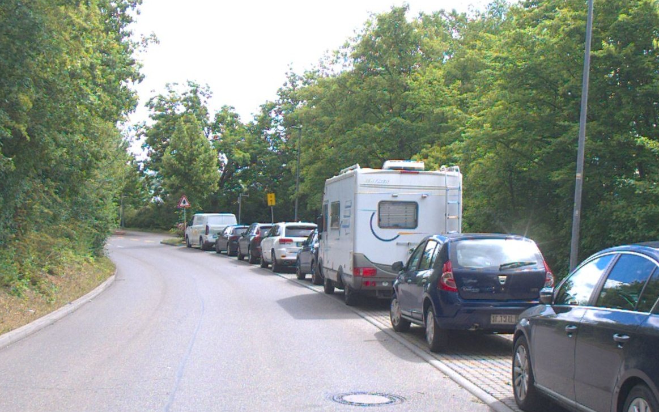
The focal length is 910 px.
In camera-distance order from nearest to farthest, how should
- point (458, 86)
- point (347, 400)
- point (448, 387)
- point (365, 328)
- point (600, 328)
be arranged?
point (600, 328) < point (347, 400) < point (448, 387) < point (365, 328) < point (458, 86)

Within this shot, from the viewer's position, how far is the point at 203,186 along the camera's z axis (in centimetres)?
5854

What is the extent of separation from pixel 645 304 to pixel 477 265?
19.1ft

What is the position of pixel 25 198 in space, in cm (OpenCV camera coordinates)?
(-591, -14, 1772)

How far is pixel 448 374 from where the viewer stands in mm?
10345

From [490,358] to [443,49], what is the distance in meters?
36.3

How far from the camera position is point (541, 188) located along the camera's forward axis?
83.2 ft

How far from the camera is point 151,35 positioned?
78.7ft

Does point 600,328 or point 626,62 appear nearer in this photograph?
point 600,328

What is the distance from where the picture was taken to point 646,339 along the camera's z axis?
18.2 ft

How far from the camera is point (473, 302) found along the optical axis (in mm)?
11751

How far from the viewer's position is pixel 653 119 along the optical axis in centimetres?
2031

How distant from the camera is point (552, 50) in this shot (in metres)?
21.5

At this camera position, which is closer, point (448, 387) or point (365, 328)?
point (448, 387)

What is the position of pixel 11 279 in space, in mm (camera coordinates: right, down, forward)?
(-6213, 1372, 17770)

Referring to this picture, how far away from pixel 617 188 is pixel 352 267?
579 cm

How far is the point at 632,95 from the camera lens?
18.4 meters

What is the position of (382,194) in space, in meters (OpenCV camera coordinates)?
(1.05, -0.22, 18.22)

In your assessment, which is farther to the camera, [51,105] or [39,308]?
[51,105]

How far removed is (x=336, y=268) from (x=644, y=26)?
8.13m

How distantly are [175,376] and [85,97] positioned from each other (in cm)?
897

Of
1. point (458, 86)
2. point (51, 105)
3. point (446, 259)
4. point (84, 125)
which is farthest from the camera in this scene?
point (458, 86)

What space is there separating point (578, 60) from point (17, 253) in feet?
41.8
